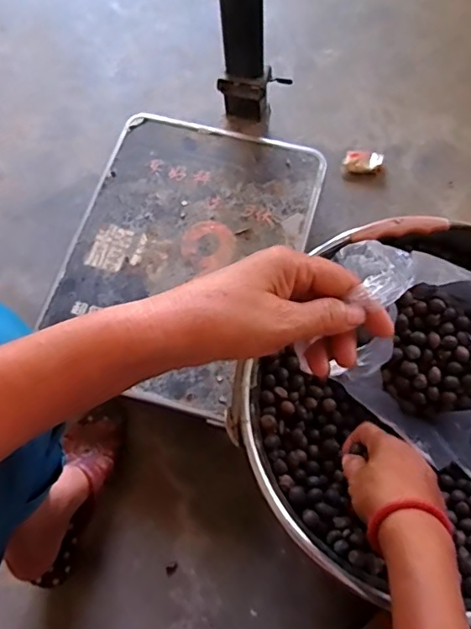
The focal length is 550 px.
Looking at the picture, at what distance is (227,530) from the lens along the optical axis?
71.0cm

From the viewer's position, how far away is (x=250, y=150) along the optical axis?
79.7 cm

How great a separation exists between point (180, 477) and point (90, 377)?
0.50m

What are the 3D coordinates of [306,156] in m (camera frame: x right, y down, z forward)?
(0.105, -0.231, 0.789)

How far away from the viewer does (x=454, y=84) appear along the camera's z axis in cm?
92.3

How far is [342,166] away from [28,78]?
611 millimetres

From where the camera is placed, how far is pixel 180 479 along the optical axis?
74.2cm

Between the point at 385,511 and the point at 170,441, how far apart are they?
1.446 feet

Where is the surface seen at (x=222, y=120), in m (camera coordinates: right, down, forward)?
(-0.022, -0.319, 0.888)

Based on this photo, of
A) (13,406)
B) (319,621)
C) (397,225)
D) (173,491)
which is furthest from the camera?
(173,491)

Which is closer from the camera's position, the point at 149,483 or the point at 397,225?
the point at 397,225

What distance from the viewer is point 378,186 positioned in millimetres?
872

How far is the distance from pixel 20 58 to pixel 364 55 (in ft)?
2.12

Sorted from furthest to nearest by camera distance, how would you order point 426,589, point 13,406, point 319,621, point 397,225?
point 319,621, point 397,225, point 426,589, point 13,406

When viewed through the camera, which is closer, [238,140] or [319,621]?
[319,621]

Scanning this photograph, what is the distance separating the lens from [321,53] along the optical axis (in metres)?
0.98

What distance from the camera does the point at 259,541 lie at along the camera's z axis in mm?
701

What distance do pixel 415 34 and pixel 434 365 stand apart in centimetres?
75.1

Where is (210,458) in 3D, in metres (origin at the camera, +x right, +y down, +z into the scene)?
(-0.033, 0.192, 0.740)

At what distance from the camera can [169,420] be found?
0.77m

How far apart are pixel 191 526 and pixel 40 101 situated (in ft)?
2.57

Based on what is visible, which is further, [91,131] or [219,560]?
[91,131]

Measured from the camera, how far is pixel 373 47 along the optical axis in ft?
3.20
